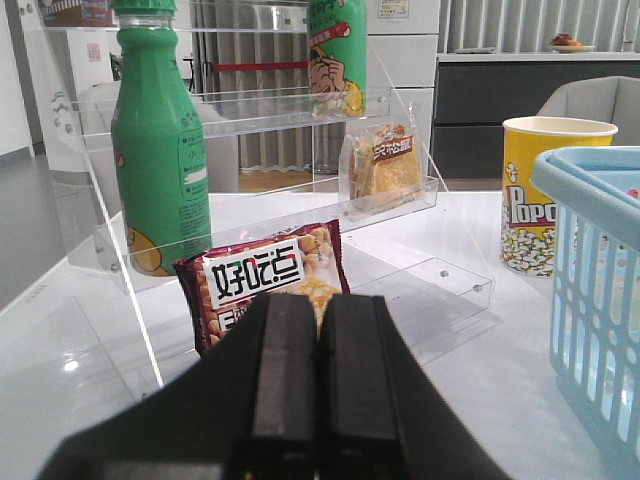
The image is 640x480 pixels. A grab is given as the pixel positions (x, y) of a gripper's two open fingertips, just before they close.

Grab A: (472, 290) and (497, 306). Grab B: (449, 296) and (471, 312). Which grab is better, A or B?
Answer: A

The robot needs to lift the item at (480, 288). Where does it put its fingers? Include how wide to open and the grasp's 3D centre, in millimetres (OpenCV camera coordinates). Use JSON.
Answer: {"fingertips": [[462, 296], [502, 302]], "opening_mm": 41, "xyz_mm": [175, 89, 536]}

